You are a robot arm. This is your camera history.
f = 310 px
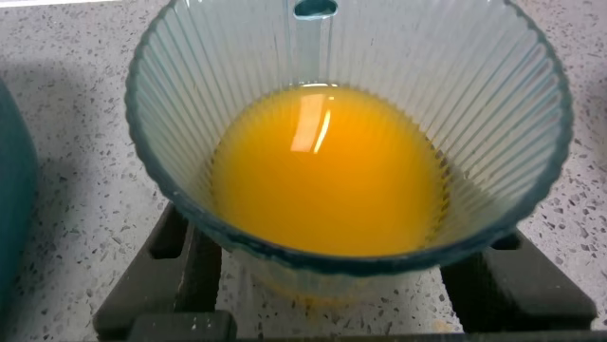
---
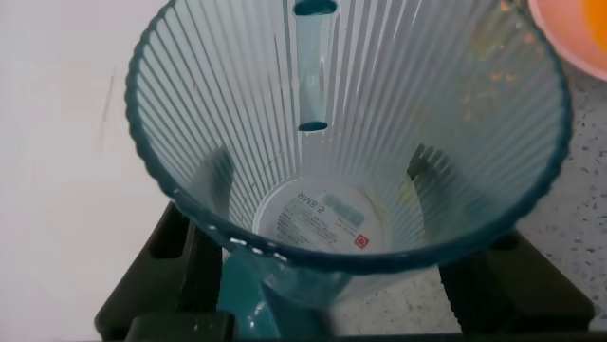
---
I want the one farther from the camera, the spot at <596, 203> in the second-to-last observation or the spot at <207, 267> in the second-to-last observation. spot at <596, 203> in the second-to-last observation
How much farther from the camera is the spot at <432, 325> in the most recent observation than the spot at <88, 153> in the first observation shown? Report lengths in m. 0.063
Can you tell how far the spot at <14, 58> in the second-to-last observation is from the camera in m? 0.224
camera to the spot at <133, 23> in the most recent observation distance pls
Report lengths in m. 0.271
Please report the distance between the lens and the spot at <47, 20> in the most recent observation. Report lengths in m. 0.265
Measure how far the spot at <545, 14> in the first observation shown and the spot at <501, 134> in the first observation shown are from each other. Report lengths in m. 0.229
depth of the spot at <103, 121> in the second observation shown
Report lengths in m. 0.323
